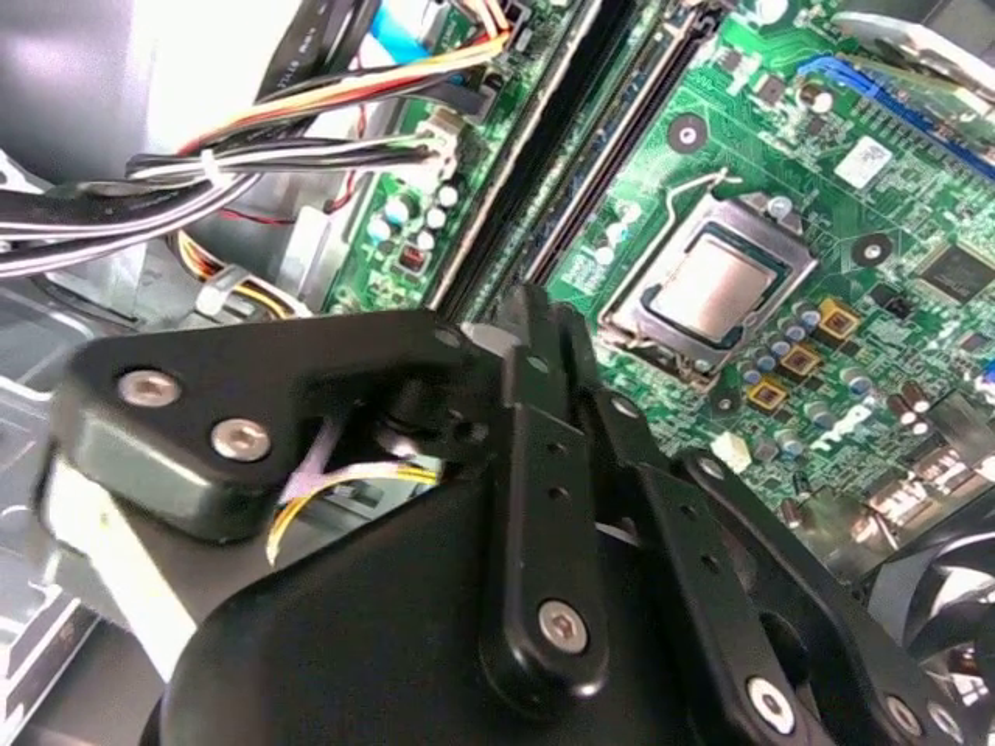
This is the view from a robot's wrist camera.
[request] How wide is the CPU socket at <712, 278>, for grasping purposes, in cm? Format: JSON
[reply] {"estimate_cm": 6.7}
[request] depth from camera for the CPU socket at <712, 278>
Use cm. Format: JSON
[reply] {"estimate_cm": 20.9}
